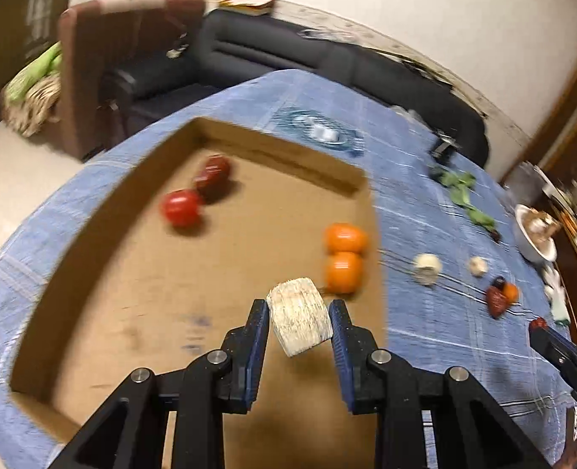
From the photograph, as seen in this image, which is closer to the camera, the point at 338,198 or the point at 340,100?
the point at 338,198

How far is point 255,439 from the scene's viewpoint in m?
0.12

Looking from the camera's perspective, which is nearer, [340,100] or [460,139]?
[340,100]

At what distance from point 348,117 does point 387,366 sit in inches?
20.01

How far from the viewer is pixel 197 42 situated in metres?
1.17

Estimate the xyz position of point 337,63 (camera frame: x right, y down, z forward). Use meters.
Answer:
(0.243, -0.877, 1.104)

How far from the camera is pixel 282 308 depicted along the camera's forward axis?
0.11 m

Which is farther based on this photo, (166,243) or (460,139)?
(460,139)

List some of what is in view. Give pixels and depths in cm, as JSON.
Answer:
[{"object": "cardboard box", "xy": [102, 301], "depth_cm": 14.0}, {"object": "red tomato", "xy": [180, 207], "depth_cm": 18.2}, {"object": "dark red date", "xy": [212, 170], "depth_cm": 21.8}]

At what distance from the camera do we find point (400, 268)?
0.25m

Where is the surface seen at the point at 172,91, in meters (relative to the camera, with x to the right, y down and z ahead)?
(-0.617, -0.751, 1.118)

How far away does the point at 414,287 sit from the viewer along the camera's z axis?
24.1cm

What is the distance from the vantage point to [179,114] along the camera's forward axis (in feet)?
1.01

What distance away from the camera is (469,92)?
1110 millimetres

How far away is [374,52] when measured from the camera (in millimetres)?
1107

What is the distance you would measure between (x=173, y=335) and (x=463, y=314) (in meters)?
0.29

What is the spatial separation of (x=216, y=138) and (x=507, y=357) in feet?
1.46

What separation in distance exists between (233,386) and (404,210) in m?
0.31
